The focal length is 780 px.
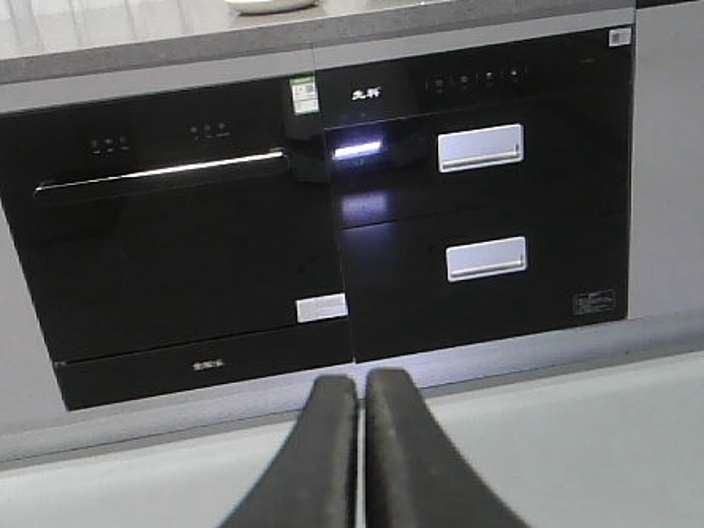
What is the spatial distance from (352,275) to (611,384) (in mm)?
587

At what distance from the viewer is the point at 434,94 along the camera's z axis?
1.425 meters

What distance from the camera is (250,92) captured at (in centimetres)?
138.5

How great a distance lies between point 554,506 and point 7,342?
3.420 feet

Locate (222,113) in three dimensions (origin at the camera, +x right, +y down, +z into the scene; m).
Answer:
(-0.229, -0.267, 1.395)

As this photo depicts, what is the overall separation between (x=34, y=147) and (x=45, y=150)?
0.060 ft

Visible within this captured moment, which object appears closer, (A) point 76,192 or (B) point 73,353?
(A) point 76,192

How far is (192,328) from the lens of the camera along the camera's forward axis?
61.84 inches

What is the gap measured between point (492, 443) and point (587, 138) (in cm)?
61.0

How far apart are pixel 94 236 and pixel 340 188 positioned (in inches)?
18.12

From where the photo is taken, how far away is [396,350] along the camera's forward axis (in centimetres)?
165.9

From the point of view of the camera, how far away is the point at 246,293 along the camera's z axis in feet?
5.093

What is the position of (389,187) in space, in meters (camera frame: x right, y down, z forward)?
(0.072, -0.145, 1.495)

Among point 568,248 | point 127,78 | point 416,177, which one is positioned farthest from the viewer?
point 568,248

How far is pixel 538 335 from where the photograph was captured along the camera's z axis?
1693 millimetres

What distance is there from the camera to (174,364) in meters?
1.603

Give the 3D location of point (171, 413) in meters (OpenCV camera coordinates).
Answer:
(-0.372, 0.309, 1.664)

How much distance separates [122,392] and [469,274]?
736mm

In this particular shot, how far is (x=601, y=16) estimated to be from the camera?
4.582 ft

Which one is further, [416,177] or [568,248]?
[568,248]

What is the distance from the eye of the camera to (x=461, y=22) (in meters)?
1.372

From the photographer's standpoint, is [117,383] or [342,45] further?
[117,383]

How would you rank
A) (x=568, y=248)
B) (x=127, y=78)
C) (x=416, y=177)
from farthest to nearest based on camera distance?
(x=568, y=248), (x=416, y=177), (x=127, y=78)
